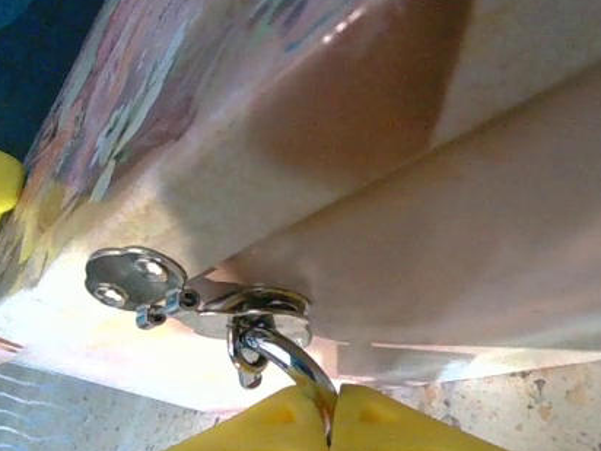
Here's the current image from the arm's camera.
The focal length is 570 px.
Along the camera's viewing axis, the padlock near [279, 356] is 9 cm out.
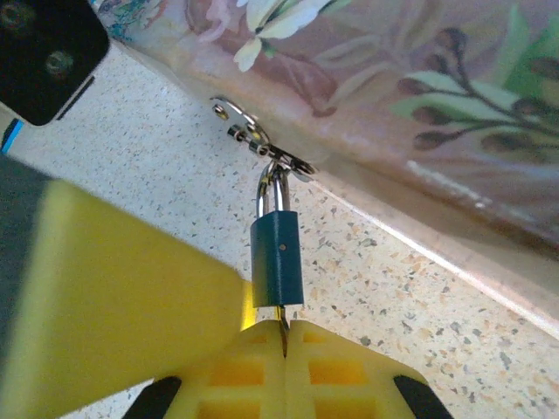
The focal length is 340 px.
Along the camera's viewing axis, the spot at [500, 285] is 11 cm out.
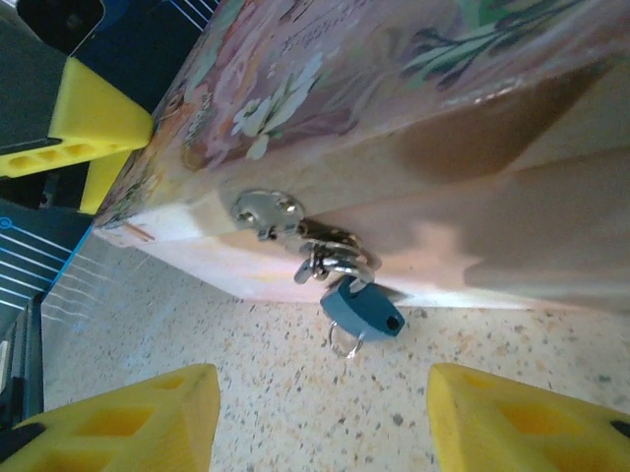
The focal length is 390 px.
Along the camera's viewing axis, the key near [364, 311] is 13 cm out.
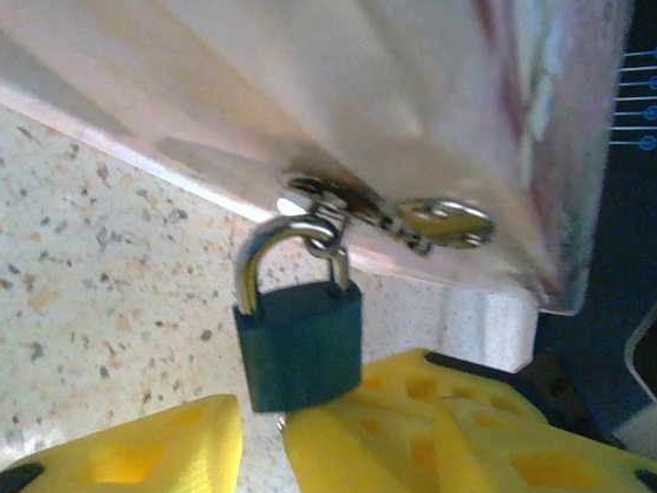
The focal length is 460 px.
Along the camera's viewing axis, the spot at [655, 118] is 56 cm out.
